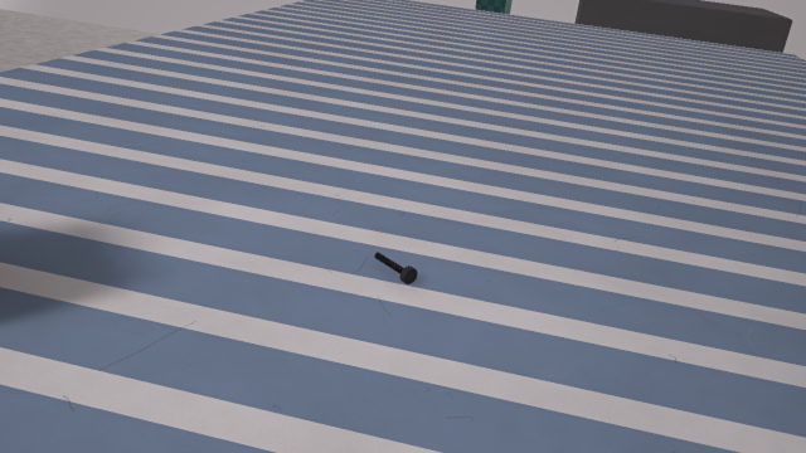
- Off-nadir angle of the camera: 67 deg
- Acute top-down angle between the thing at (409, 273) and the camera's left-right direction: 49 deg
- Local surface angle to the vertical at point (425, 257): 90 deg
